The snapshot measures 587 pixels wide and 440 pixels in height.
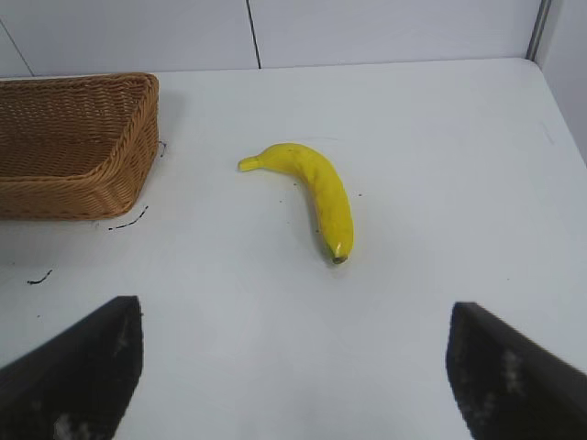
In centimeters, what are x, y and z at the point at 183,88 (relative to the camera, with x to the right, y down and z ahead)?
(-16.7, -18.1, 70.1)

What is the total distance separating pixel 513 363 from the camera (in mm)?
92

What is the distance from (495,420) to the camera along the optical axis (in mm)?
98

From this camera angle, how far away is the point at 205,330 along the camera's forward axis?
40.6 centimetres

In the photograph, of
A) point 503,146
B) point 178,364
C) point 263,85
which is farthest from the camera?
point 263,85

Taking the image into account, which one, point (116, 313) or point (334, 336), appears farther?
point (334, 336)

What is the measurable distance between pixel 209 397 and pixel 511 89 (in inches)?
21.01

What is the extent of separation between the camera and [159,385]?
0.374 m

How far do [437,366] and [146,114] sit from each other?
0.388 metres

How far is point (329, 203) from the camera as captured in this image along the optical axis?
0.460m

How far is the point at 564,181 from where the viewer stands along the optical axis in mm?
496

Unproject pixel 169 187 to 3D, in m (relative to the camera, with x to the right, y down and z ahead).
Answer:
(-0.147, -0.026, 0.544)

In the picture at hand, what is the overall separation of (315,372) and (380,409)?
55mm

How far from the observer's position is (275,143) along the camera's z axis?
0.587 m

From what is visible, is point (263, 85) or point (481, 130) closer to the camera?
point (481, 130)

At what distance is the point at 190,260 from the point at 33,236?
0.595ft

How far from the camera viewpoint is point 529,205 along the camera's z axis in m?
0.476

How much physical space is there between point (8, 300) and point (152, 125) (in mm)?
234

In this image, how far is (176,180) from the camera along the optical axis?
552mm

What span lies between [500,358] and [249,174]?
0.468 metres

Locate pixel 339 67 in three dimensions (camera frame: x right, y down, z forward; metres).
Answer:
(0.065, -0.215, 0.709)

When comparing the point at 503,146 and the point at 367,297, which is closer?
the point at 367,297

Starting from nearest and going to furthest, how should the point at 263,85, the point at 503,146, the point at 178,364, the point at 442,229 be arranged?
the point at 178,364 → the point at 442,229 → the point at 503,146 → the point at 263,85
